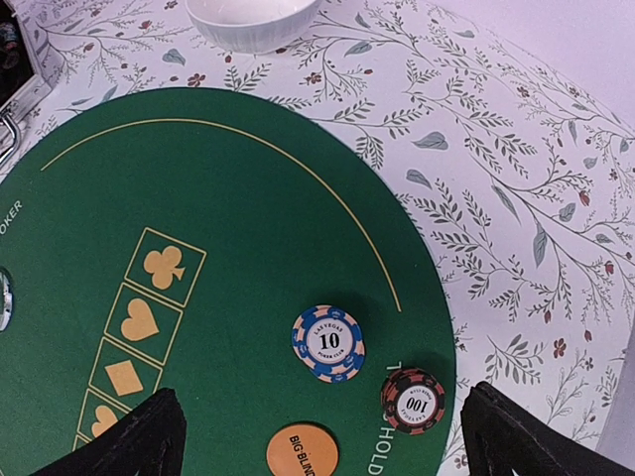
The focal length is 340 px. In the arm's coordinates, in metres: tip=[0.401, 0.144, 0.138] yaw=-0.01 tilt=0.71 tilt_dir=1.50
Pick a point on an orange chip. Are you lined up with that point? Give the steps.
Orange chip: at (303, 450)
Spot straight below the gripper: (314, 369)
Offset right in the picture ≈ -0.007 m
Offset up in the picture ≈ -0.061 m
Picture right, in the arm's axes = (cos(yaw), sin(yaw)) = (cos(-0.01), sin(-0.01)) = (1.000, -0.010)
Picture up, in the arm's axes = (-sin(yaw), cos(yaw)) = (0.010, 1.000)
Move = offset right · picture right + offset up · picture up = -0.007 · (1.000, -0.010) + (-0.061) · (0.010, 1.000) = (-0.008, -0.061) m
Target = tip + move = (0.401, 0.144) + (-0.008, -0.061) = (0.393, 0.083) m
Length of the move = √((-0.008)² + (-0.061)²) = 0.062 m
Lined up (within 0.02 m)? 0.062 ≥ 0.02, so no
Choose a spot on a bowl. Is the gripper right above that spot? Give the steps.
Bowl: at (256, 27)
Spot straight below the gripper: (314, 369)
Offset right in the picture ≈ -0.040 m
Offset up in the picture ≈ 0.233 m
Picture right, in the arm's axes = (cos(yaw), sin(yaw)) = (cos(-0.01), sin(-0.01)) = (1.000, -0.010)
Picture up, in the arm's axes = (-sin(yaw), cos(yaw)) = (0.010, 1.000)
Move = offset right · picture right + offset up · picture up = -0.040 · (1.000, -0.010) + 0.233 · (0.010, 1.000) = (-0.038, 0.233) m
Target = tip + move = (0.401, 0.144) + (-0.038, 0.233) = (0.363, 0.377) m
Length of the move = √((-0.038)² + 0.233²) = 0.236 m
Lined up (within 0.02 m)? 0.236 ≥ 0.02, so no
